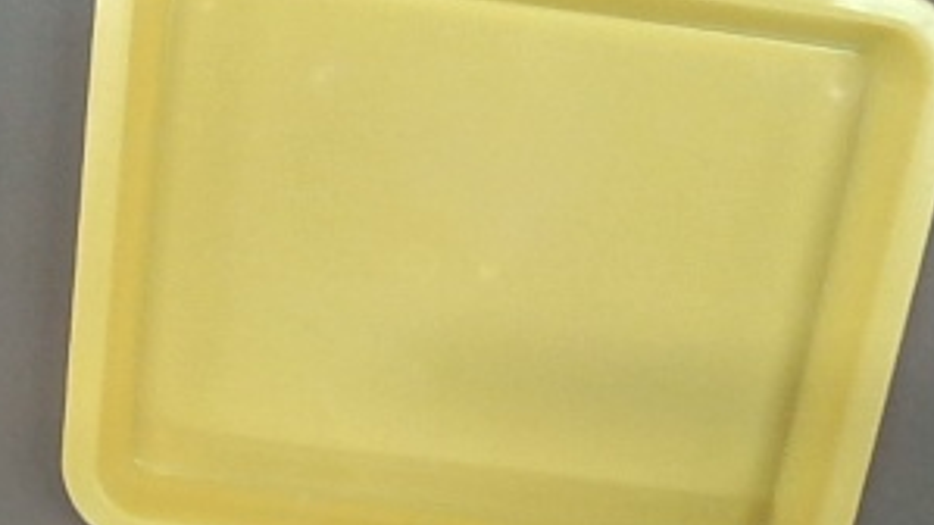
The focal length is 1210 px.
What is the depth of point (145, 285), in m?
0.509
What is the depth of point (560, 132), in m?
0.491
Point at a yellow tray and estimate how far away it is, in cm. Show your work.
Location: (154, 239)
Opposite edges: (80, 208), (907, 317)
Size in the image = √((907 - 80)² + (317 - 208)²) = 834 px
Physical size ≈ 33.2 cm
Depth = focal length · physical size / size in the image = 1210 · 33.2 / 834 = 48.2 cm
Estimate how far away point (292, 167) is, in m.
0.496
